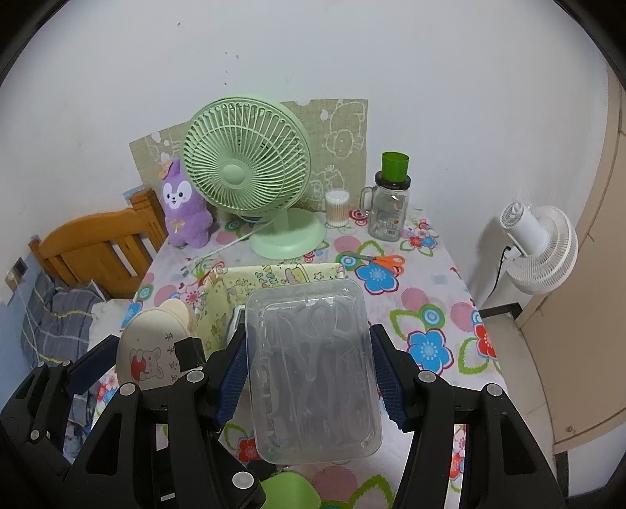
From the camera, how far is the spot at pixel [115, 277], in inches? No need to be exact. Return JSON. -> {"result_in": 29}
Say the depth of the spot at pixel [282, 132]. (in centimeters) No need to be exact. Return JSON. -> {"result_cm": 28}
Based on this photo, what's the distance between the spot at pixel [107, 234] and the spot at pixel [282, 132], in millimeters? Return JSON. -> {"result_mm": 705}
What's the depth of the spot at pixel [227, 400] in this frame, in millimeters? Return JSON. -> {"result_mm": 74}
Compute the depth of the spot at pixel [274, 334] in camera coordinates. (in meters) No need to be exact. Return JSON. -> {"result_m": 0.12}
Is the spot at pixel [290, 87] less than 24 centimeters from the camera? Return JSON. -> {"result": false}
